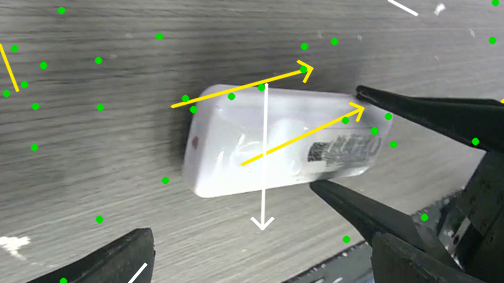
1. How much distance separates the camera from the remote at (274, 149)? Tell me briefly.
Maybe 7.4 in.
